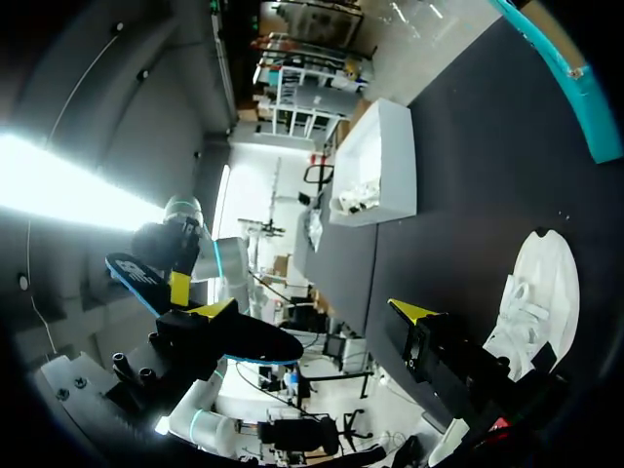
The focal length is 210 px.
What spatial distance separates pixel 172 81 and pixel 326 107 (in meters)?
2.85

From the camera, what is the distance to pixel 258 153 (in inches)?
187.90

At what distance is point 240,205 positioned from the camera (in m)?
4.62

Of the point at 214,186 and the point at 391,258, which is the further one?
the point at 214,186

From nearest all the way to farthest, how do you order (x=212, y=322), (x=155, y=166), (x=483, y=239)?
(x=212, y=322) → (x=483, y=239) → (x=155, y=166)

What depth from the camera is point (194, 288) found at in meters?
4.21

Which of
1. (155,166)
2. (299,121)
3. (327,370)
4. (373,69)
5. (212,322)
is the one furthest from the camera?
(299,121)

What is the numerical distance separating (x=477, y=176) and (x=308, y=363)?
8.718ft

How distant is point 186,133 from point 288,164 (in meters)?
2.54

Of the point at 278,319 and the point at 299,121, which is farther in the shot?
the point at 299,121

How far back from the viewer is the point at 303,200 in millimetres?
2817

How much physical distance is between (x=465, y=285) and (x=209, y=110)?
5.20 meters

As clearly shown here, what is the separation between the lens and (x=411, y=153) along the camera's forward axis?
423mm

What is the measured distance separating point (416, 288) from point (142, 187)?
11.924 ft

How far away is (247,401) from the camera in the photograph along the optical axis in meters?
3.90

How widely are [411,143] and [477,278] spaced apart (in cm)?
33.9

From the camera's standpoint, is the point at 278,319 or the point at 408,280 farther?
the point at 278,319

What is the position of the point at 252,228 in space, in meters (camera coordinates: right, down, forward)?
(-0.504, -0.012, 1.648)

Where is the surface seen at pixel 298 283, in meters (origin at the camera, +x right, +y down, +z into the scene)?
(-0.335, 1.212, 4.611)

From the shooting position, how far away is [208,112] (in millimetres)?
3764

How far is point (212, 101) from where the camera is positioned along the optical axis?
351.8cm

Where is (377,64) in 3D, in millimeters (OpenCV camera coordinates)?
(979, -2518, 2286)

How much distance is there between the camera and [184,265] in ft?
0.74
